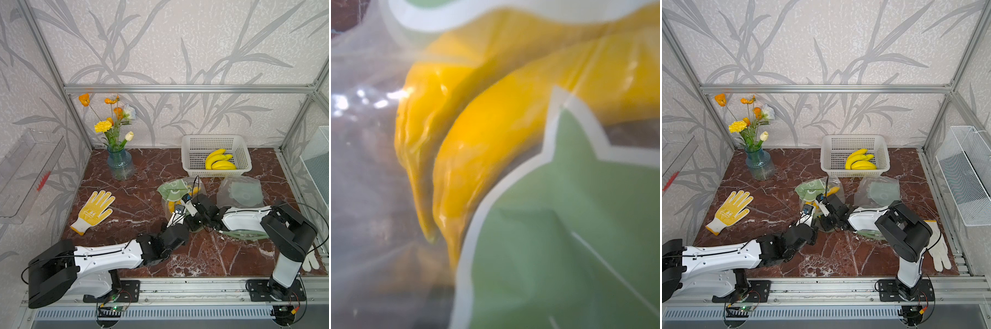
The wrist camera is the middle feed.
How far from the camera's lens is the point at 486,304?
6.7 cm

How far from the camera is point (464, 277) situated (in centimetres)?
7.8

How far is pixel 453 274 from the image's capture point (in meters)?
0.093

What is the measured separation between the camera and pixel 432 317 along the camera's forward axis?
0.059 meters

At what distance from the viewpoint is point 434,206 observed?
0.098 meters

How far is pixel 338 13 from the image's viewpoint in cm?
13.4

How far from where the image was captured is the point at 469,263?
0.080 metres

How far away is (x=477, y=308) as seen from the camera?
0.067 m

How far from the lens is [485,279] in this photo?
2.93 inches
